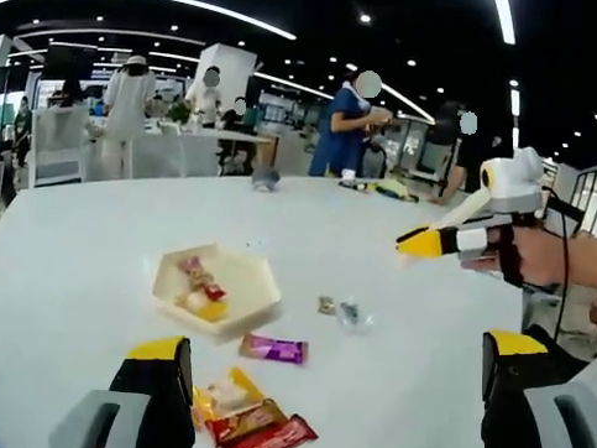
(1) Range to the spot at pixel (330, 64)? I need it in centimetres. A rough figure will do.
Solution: 512
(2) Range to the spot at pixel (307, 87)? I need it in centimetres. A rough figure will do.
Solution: 543
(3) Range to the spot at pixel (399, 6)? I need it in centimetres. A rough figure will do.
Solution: 241
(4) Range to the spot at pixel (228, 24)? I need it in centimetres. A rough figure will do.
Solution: 389
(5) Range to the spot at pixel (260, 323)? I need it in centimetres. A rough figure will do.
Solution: 37
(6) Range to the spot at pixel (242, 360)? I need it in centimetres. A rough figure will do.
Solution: 30
